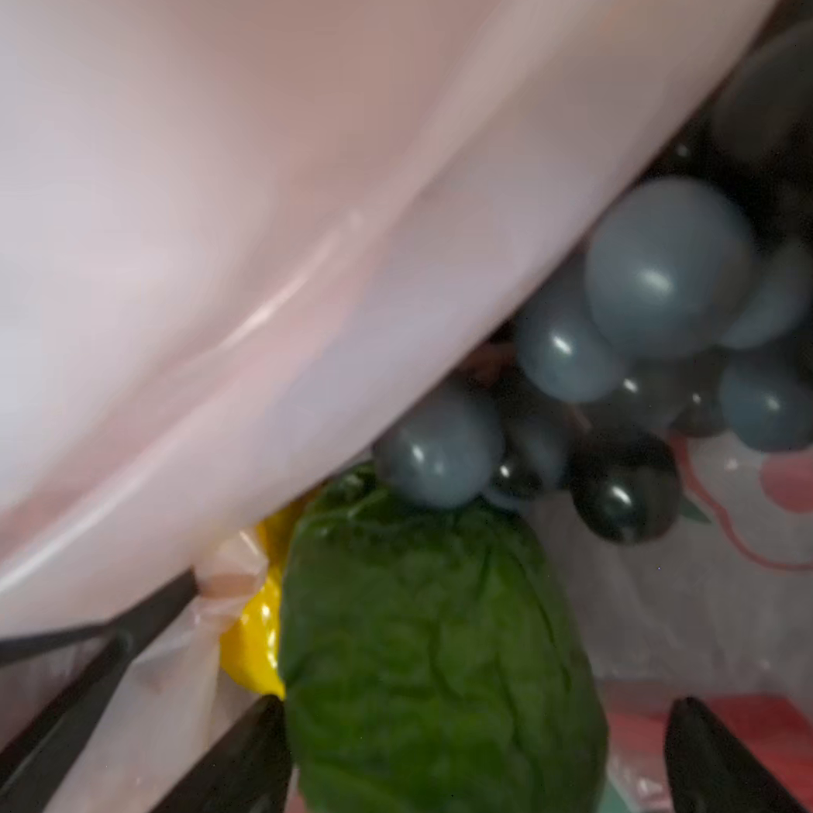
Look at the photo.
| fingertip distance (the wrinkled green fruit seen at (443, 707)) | 3 cm. |
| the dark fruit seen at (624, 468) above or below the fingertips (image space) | Above. |
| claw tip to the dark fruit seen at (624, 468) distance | 5 cm. |
